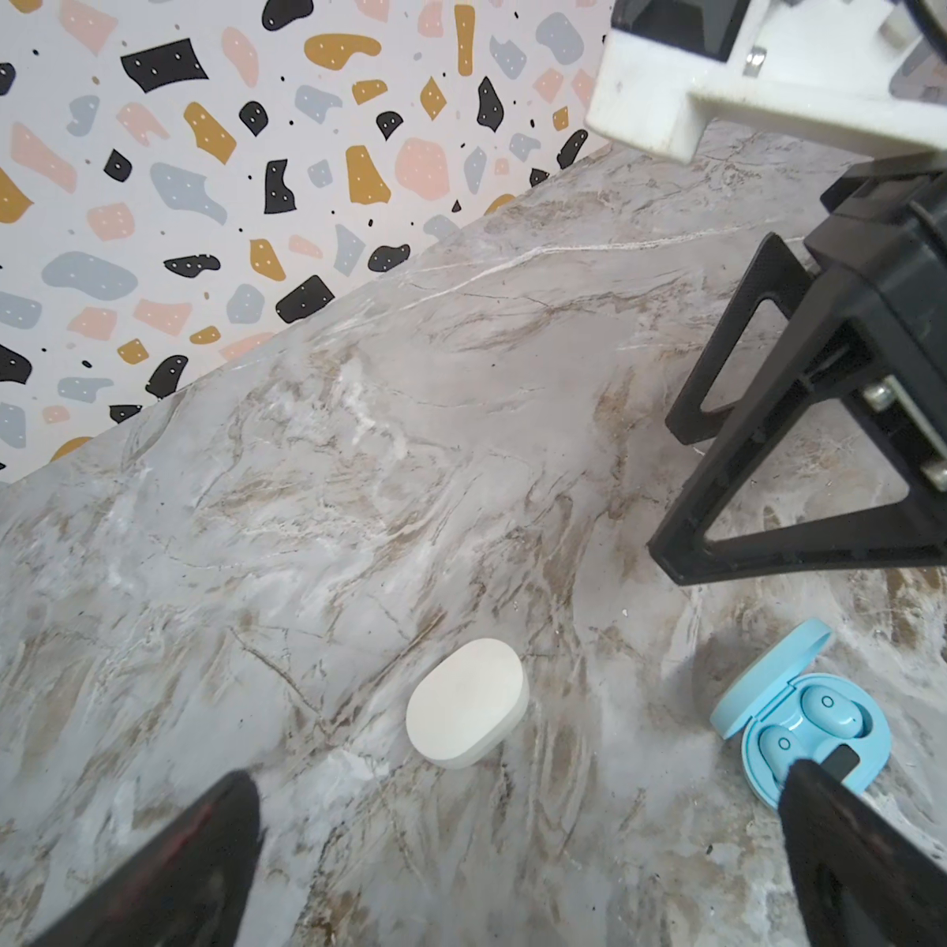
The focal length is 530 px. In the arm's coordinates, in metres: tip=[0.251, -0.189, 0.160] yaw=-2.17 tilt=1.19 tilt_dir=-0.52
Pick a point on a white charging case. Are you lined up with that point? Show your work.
White charging case: pixel (466, 705)
Spot straight below the gripper: (596, 894)
Offset right in the image ≈ -0.050 m
Offset up in the image ≈ 0.064 m
Image right, in the arm's axes = (cos(yaw), sin(yaw)) = (cos(-2.17), sin(-2.17)) = (-0.564, -0.826)
Image up, in the arm's axes = (-sin(yaw), cos(yaw)) = (0.826, -0.564)
Move = offset right × image right + offset up × image up = -0.050 × (-0.564, -0.826) + 0.064 × (0.826, -0.564) = (0.081, 0.005) m
Target = tip + move = (0.251, -0.189) + (0.081, 0.005) = (0.332, -0.184) m
Distance to move = √(0.081² + 0.005²) = 0.081 m
Lined up (within 0.02 m)? 0.081 ≥ 0.02, so no
